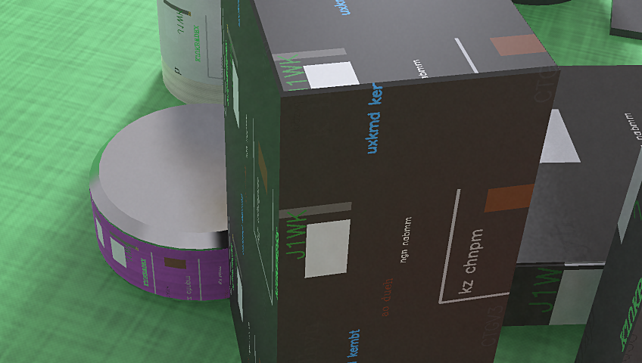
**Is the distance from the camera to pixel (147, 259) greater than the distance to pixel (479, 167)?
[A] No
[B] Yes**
[B]

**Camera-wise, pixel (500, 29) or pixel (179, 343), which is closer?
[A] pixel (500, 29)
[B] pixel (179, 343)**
[A]

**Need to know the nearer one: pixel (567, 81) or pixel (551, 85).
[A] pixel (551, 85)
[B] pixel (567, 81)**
[A]

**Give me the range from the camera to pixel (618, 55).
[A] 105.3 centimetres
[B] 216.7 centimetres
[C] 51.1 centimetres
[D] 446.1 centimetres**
[C]

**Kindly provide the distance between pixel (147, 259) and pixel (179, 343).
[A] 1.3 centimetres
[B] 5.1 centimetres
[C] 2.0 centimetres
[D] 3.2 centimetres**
[D]

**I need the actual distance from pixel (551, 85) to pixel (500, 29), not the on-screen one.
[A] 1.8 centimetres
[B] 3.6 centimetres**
[A]

